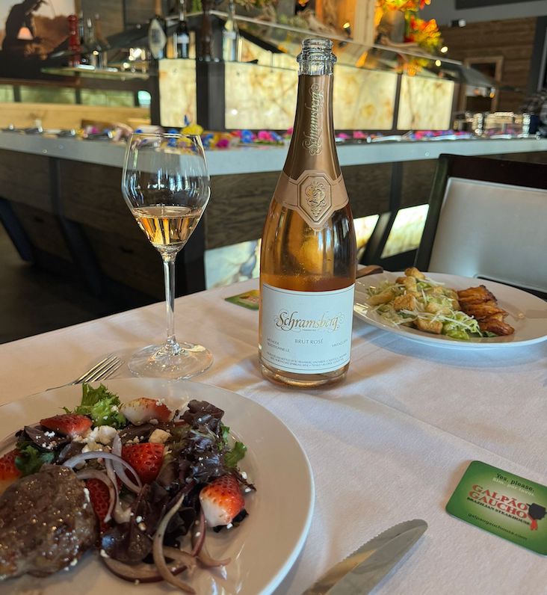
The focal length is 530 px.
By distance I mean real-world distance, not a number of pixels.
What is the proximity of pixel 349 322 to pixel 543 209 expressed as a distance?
89cm

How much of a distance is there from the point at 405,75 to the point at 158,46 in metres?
2.12

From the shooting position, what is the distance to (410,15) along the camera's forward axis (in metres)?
5.21

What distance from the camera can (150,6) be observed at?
6324 mm

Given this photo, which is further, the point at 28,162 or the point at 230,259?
the point at 28,162

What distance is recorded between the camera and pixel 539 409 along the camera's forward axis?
0.61 meters

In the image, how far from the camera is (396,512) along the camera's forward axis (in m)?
0.44

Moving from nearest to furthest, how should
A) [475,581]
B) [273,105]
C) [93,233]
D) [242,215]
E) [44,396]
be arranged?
[475,581]
[44,396]
[242,215]
[93,233]
[273,105]

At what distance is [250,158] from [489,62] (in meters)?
8.78

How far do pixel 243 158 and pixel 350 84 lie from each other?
2347mm

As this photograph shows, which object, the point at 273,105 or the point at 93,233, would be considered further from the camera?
the point at 273,105

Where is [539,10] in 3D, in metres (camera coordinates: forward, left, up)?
(8.59, -4.29, 4.62)

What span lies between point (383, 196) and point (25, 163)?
2.11 metres

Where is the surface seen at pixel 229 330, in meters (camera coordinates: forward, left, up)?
(0.83, 0.07, -0.05)

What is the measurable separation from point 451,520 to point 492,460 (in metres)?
0.11

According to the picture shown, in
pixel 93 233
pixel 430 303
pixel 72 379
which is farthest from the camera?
pixel 93 233

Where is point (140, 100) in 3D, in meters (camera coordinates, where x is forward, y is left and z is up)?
(6.52, 1.63, 2.41)

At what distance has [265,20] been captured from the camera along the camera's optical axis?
379 cm

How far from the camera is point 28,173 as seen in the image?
314 centimetres

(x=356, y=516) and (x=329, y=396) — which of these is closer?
(x=356, y=516)

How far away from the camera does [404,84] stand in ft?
14.8

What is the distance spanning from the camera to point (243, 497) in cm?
41

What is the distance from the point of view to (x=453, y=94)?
5.11 meters
